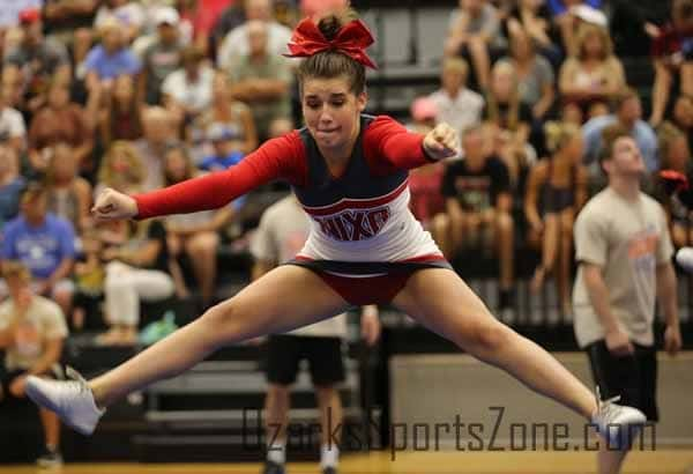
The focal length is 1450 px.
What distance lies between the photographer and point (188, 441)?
11.4 m

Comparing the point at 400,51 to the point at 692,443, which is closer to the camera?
the point at 692,443

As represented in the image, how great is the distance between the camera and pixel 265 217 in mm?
10102

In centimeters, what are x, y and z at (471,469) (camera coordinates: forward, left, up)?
(961, -83, -154)

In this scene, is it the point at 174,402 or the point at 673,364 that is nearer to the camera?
the point at 673,364

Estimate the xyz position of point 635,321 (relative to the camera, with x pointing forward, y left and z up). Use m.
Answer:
(8.31, -1.65, -0.49)

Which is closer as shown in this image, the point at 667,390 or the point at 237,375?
the point at 667,390

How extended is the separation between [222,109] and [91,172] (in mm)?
1563

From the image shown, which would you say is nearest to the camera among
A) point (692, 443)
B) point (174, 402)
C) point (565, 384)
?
point (565, 384)

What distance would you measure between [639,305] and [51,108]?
7575 mm

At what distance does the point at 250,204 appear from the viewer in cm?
1299

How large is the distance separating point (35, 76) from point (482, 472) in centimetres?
765

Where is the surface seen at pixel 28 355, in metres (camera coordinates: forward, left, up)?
(11.45, 2.51, -0.93)

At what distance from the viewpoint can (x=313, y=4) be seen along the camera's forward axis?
1425 centimetres

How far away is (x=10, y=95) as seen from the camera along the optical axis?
14.7m

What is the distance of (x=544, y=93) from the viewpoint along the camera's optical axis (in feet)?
43.9

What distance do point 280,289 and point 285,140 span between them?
66 cm

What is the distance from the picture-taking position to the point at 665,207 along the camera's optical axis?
10.7 m

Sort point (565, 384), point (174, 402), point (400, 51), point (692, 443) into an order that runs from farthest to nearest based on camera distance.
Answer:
point (400, 51) > point (174, 402) > point (692, 443) > point (565, 384)

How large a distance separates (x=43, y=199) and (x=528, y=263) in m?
4.17

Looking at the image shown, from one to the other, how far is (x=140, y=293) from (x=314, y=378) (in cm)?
255

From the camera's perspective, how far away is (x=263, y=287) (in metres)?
6.40

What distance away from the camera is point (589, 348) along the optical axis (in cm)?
834
